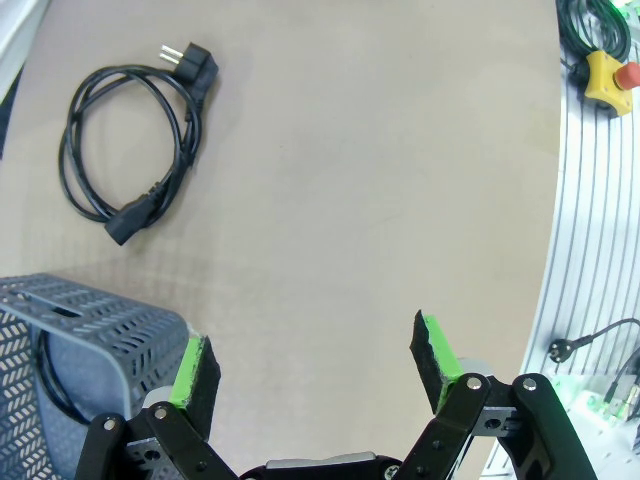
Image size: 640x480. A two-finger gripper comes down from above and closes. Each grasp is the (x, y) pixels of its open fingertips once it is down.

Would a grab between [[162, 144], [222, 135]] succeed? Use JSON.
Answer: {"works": true}

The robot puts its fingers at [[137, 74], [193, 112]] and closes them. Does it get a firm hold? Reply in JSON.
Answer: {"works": false, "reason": "too_narrow"}

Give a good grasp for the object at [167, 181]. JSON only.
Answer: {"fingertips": [[141, 102], [160, 62]]}

